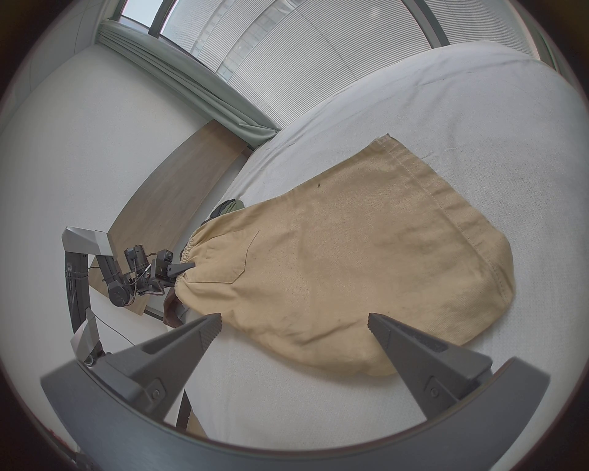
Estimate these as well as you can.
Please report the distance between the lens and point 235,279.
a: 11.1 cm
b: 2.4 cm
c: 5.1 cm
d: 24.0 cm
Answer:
d: 24.0 cm
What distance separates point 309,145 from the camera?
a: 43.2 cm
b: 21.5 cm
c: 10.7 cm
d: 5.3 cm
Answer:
a: 43.2 cm
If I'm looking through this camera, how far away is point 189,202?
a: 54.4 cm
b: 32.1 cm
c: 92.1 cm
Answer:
c: 92.1 cm
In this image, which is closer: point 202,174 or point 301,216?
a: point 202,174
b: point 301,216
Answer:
b: point 301,216
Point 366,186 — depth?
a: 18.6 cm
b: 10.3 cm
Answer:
a: 18.6 cm
